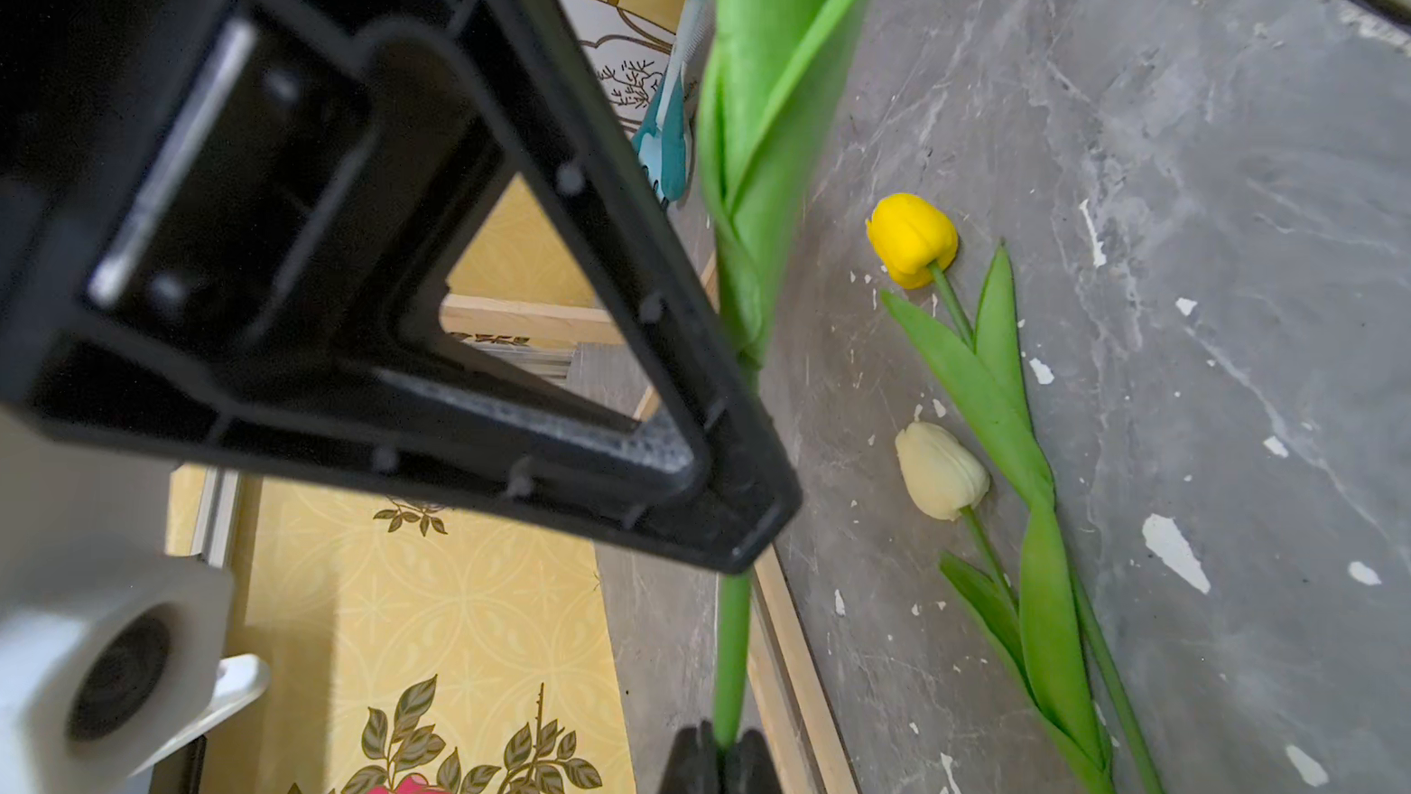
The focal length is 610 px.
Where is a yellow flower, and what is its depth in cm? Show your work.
Position in the image: (914, 238)
Edges: (885, 199), (932, 266)
Size in pixels = √((932 − 885)² + (266 − 199)²) = 82 px
Real size ≈ 3.8 cm
Depth = focal length × real size ÷ size in pixels = 610 × 3.8 ÷ 82 = 28.3 cm
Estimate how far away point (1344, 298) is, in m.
0.17
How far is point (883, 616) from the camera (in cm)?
32.8
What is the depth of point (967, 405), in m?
0.26
